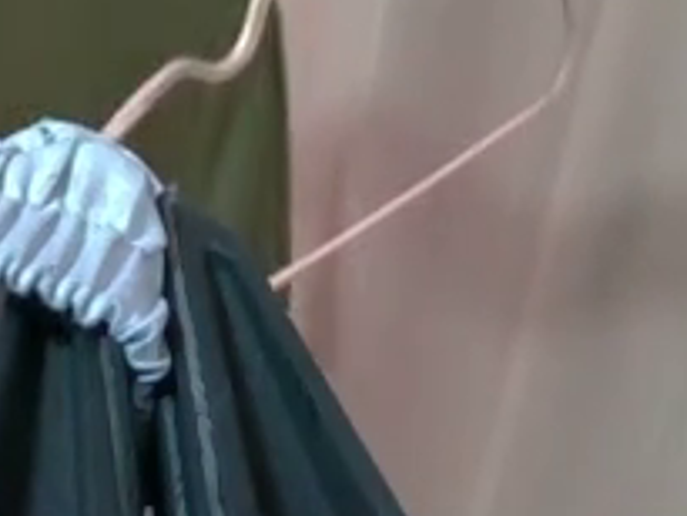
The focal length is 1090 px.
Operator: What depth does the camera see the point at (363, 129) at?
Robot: Maybe 648 millimeters.
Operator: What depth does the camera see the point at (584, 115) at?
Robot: Maybe 625 millimeters.
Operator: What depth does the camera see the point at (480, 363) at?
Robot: Maybe 685 millimeters.
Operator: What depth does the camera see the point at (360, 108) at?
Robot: Maybe 644 millimeters.
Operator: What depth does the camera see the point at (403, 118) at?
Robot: Maybe 642 millimeters.
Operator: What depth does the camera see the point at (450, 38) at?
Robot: Maybe 623 millimeters.
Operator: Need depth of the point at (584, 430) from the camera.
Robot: That's 688 millimeters.
